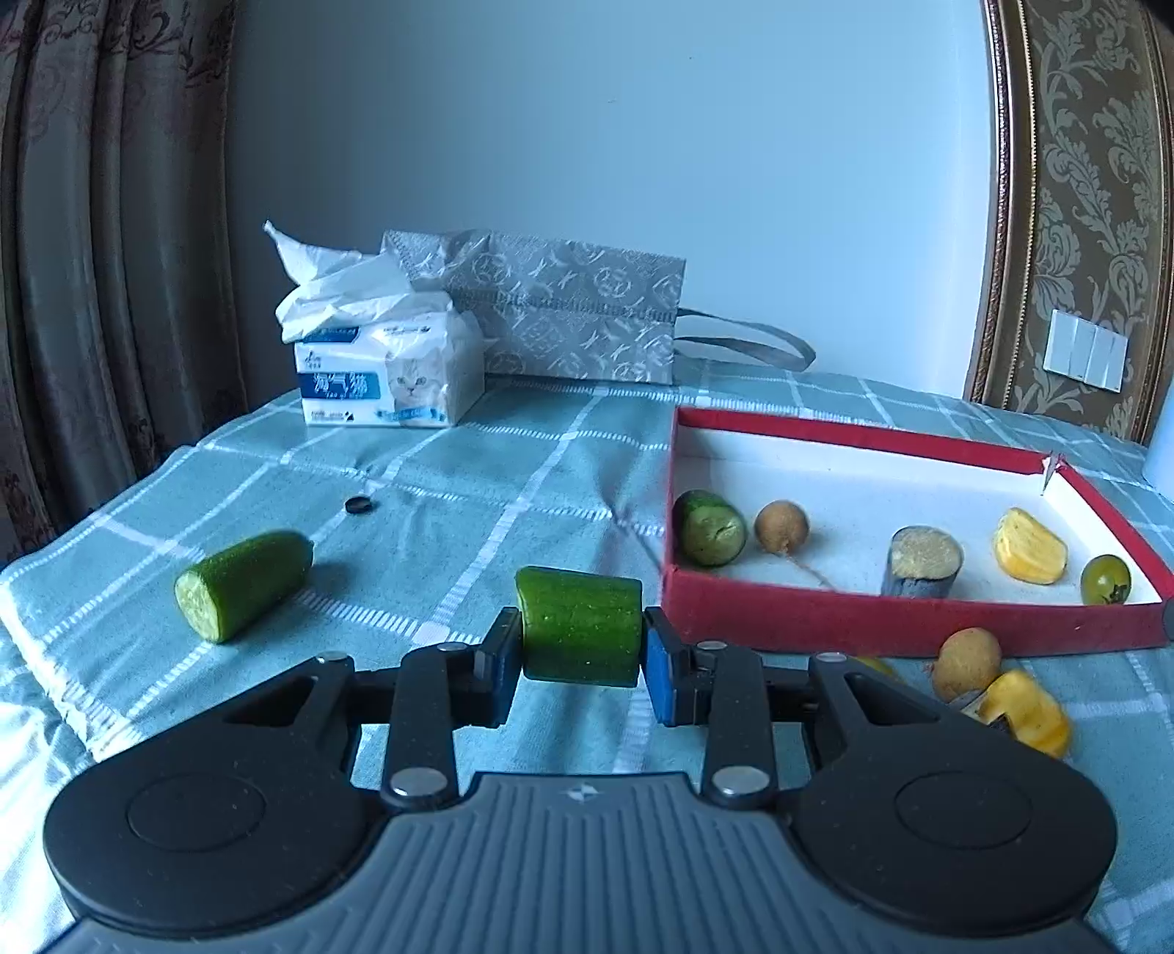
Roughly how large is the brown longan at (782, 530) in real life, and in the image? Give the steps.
Actual size ≈ 2.7 cm
Endpoints: (769, 503), (794, 553)
Size in the image = √((794 - 769)² + (553 - 503)²) = 56 px
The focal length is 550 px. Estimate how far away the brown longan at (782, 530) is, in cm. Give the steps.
Depth = focal length · actual size / size in the image = 550 · 2.7 / 56 = 26.5 cm
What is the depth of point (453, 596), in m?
0.232
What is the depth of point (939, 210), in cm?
58.3
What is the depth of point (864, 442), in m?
0.345
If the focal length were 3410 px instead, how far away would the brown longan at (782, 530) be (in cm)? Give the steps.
Depth = focal length · actual size / size in the image = 3410 · 2.7 / 56 = 164.4 cm
